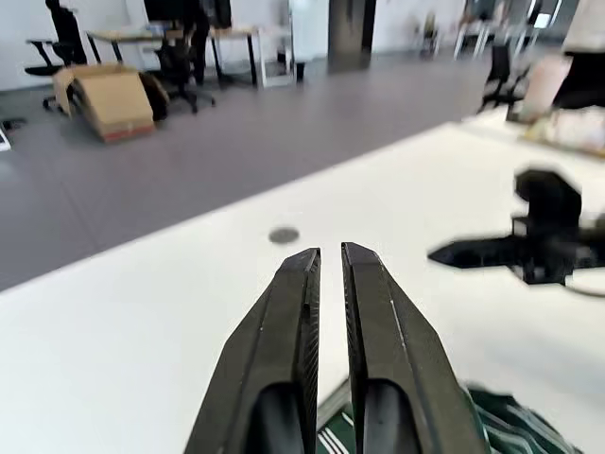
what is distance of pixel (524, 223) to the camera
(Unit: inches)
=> ~10.3 in
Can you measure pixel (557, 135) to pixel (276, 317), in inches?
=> ~42.5 in
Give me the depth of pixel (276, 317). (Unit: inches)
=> ~2.5 in
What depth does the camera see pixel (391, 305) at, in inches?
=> ~2.6 in
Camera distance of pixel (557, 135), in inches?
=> ~32.0 in
